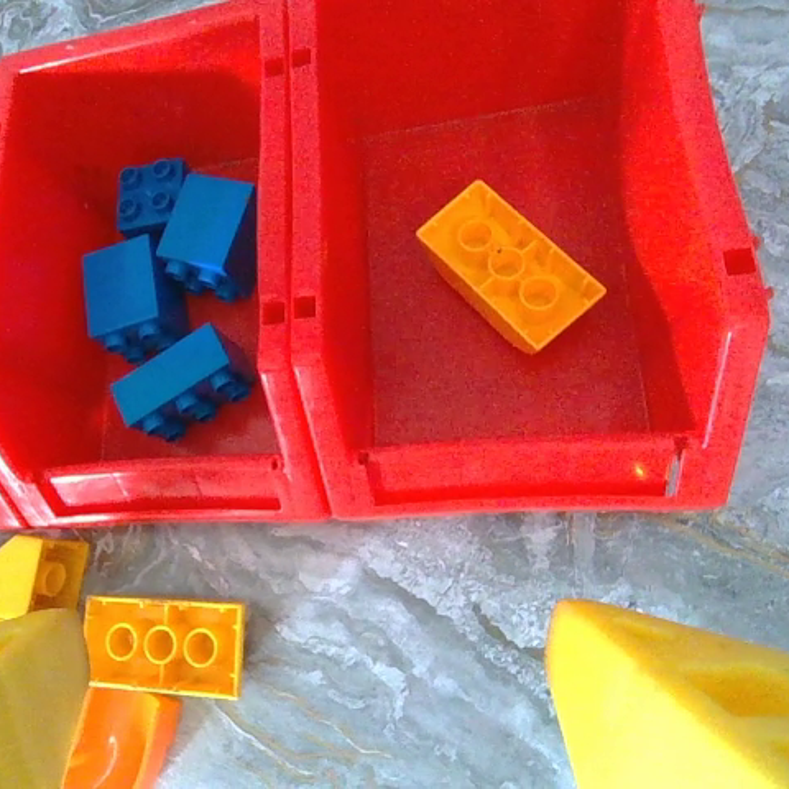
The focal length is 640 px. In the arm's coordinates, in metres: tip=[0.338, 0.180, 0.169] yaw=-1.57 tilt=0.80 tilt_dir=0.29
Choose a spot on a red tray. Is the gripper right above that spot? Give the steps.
Red tray: at (576, 106)
Where the gripper would land: (435, 615)
Offset right in the picture ≈ 0.073 m
Offset up in the picture ≈ 0.196 m
Picture right, in the arm's axes = (cos(yaw), sin(yaw)) = (cos(-1.57), sin(-1.57)) = (0.001, -1.000)
Picture up, in the arm's axes = (-sin(yaw), cos(yaw)) = (1.000, 0.001)
Move = offset right × picture right + offset up × picture up = 0.073 × (0.001, -1.000) + 0.196 × (1.000, 0.001) = (0.196, -0.073) m
New position = tip + move = (0.338, 0.180) + (0.196, -0.073) = (0.534, 0.107) m
Distance to move = √(0.196² + (-0.073)²) = 0.209 m
Lined up (within 0.02 m)? 0.209 ≥ 0.02, so no
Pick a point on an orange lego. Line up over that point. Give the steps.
Orange lego: at (498, 262)
Where the gripper would land: (435, 615)
Offset right in the picture ≈ 0.035 m
Offset up in the picture ≈ 0.122 m
Picture right, in the arm's axes = (cos(yaw), sin(yaw)) = (cos(-1.57), sin(-1.57)) = (0.001, -1.000)
Picture up, in the arm's axes = (-sin(yaw), cos(yaw)) = (1.000, 0.001)
Move = offset right × picture right + offset up × picture up = 0.035 × (0.001, -1.000) + 0.122 × (1.000, 0.001) = (0.122, -0.035) m
New position = tip + move = (0.338, 0.180) + (0.122, -0.035) = (0.460, 0.145) m
Distance to move = √(0.122² + (-0.035)²) = 0.127 m
Lined up to begin with (within 0.02 m)? 0.127 ≥ 0.02, so no
